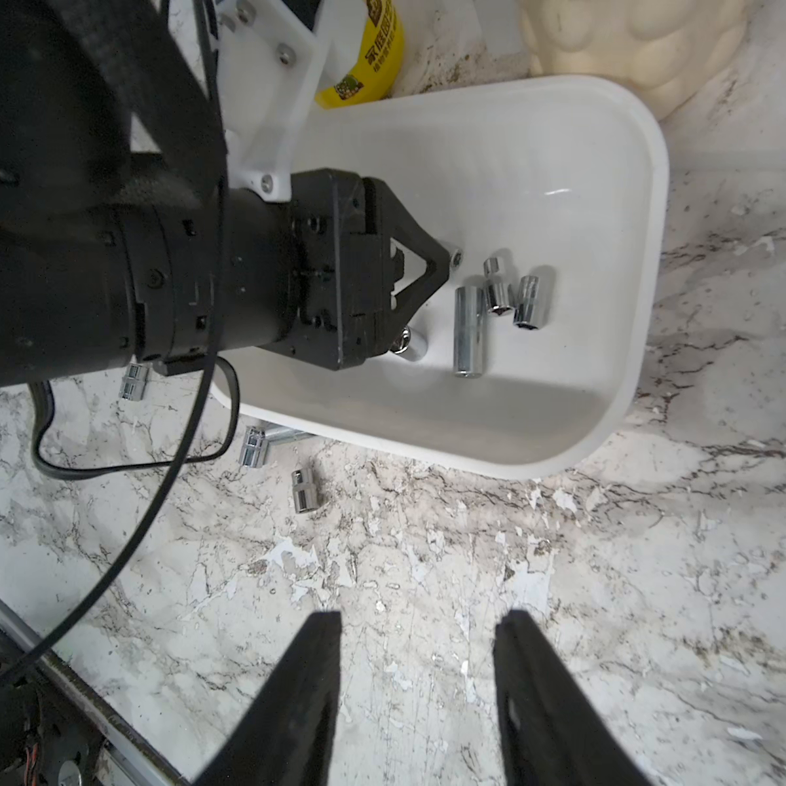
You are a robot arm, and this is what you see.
sideways and up-down gripper shift to the long socket @ (469,332) ... 3.5 centimeters to the right / 0.4 centimeters up.
the long socket @ (469,332) depth estimate ... 24.9 centimeters.
